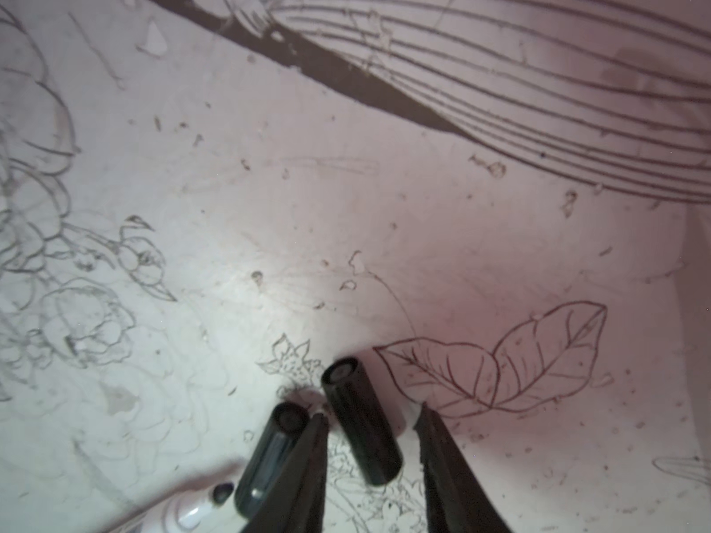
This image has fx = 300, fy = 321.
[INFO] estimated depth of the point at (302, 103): 75mm.
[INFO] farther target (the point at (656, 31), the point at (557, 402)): The point at (557, 402).
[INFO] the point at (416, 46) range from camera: 69mm.
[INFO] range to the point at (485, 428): 96mm.
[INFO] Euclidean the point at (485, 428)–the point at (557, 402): 23mm.
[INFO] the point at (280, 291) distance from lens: 90mm.
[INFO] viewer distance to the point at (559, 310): 82mm.
